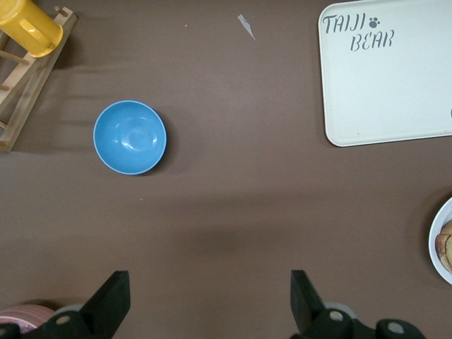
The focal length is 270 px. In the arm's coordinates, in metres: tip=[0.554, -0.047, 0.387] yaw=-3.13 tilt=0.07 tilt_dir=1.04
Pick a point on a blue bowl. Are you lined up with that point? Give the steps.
Blue bowl: pixel (129, 135)
Where the gripper would land: (230, 174)
Gap right in the picture ~ -0.194 m
Gap up in the picture ~ 0.082 m
Picture right, in the arm's axes = (cos(yaw), sin(yaw)) = (cos(-3.13), sin(-3.13)) = (-1.000, -0.012)
Picture up, in the arm's axes = (-sin(yaw), cos(yaw)) = (0.012, -1.000)
Move = gap right * picture right + gap up * picture up = -0.194 * (-1.000, -0.012) + 0.082 * (0.012, -1.000) = (0.195, -0.080) m
Goal = tip + move = (0.554, -0.047) + (0.195, -0.080) = (0.749, -0.127) m
Distance to move = sqrt(0.195**2 + (-0.080)**2) = 0.211 m
Lined up (within 0.02 m)? 0.211 >= 0.02, so no
